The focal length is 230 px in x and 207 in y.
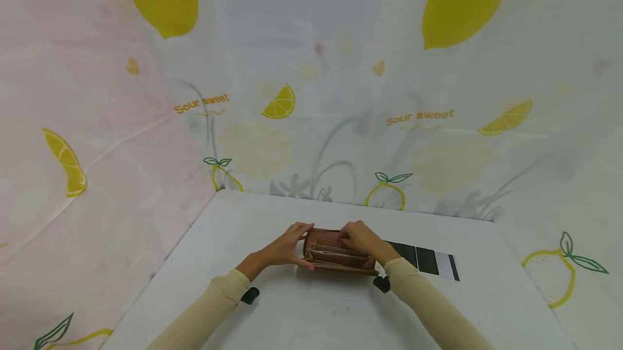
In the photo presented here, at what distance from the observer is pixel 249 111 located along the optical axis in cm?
63.3

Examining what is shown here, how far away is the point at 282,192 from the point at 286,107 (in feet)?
1.115

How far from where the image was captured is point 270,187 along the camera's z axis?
2.632ft

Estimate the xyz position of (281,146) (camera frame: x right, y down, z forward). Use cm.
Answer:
(-10.9, -9.7, 69.7)

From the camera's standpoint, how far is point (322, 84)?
0.556m

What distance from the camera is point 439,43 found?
0.466 meters

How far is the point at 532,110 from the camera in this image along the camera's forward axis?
0.538 m

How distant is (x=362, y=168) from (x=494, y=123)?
350 mm

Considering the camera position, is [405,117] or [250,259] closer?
[250,259]

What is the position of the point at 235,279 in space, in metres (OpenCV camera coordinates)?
(-0.157, 0.222, 0.440)

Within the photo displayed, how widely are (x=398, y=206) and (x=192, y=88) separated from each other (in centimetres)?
73.0

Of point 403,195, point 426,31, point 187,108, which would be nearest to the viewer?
point 426,31

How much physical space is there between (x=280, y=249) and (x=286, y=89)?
16.88 inches

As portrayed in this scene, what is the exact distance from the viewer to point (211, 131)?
2.291ft

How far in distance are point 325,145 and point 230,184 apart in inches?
15.59

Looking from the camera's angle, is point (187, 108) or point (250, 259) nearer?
point (250, 259)

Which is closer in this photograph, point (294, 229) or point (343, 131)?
point (294, 229)

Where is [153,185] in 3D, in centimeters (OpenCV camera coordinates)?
(-41.7, 2.9, 58.2)

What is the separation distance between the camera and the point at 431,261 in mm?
632

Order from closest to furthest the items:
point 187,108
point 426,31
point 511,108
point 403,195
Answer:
point 426,31
point 511,108
point 187,108
point 403,195

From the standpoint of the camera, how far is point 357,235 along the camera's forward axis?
0.511 metres

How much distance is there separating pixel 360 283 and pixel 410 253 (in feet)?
0.596

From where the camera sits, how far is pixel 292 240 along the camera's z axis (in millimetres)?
530
